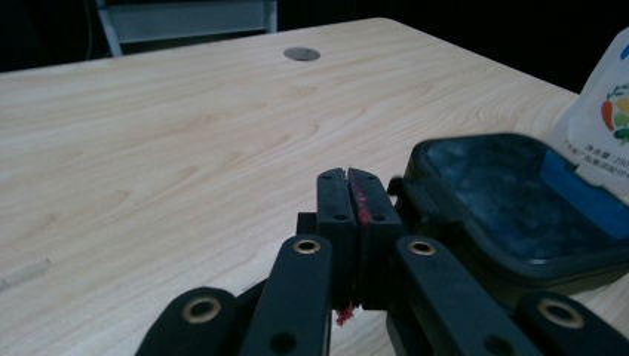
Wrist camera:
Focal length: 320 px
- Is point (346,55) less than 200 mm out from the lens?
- Nope.
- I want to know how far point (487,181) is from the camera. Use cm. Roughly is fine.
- 13 cm.
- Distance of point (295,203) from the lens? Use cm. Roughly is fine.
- 23 cm.
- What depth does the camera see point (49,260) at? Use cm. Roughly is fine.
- 18 cm.
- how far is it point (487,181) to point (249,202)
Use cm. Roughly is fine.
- 15 cm.
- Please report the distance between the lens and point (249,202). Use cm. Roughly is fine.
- 22 cm.
